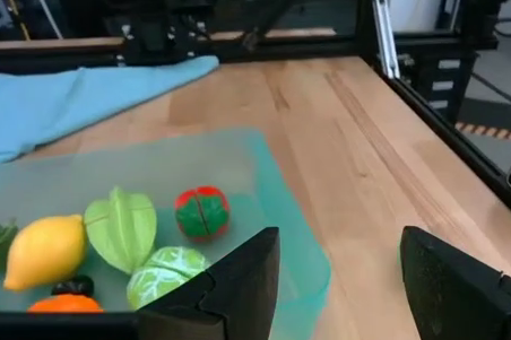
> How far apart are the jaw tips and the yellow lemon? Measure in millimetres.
Roughly 236 mm
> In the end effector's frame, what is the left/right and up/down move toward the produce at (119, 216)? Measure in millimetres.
151 mm to the left and 59 mm down
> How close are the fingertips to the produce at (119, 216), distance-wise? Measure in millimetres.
Roughly 218 mm
